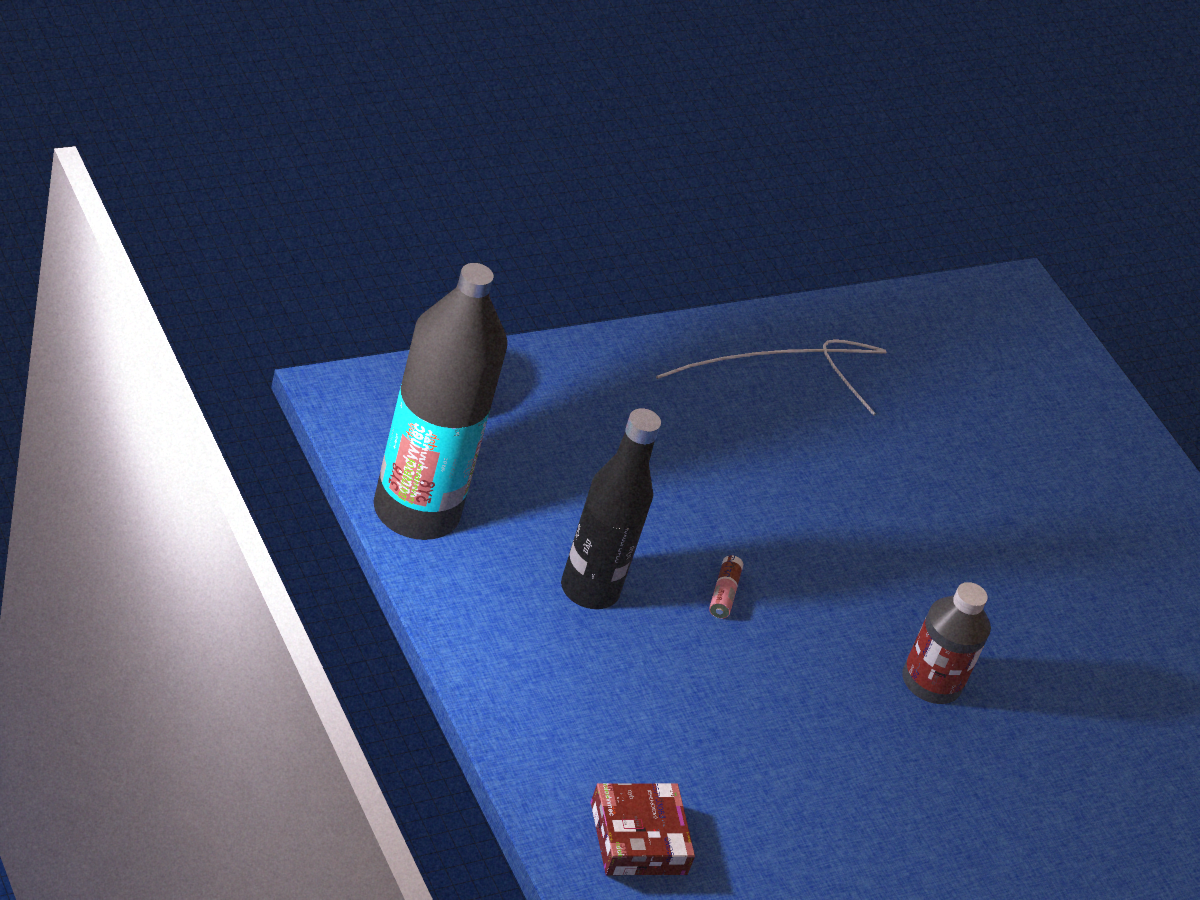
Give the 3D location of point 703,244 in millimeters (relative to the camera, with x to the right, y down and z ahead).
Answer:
(155, -307, 4227)

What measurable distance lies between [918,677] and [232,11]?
2050mm

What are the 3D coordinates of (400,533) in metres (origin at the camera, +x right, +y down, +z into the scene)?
(-0.195, 0.082, 2.766)

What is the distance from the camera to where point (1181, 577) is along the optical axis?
2.976m

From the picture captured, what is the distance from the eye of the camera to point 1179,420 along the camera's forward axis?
4.183 m

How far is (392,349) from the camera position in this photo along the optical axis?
3.912 metres

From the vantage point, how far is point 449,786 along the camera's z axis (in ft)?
11.118

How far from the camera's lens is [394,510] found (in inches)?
108.36

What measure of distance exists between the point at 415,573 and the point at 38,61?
5.687ft

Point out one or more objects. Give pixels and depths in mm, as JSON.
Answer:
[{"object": "box", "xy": [642, 829], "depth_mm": 2535}]

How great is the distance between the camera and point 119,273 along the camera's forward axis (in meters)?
2.472

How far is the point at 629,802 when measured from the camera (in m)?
2.554

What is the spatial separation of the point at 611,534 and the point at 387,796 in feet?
2.614

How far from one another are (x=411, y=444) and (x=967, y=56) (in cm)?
229.2

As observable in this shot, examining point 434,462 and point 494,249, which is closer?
point 434,462

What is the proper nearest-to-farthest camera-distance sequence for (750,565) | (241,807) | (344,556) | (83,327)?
(241,807), (83,327), (750,565), (344,556)

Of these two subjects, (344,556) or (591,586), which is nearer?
(591,586)

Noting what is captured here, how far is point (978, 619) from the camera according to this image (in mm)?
2708
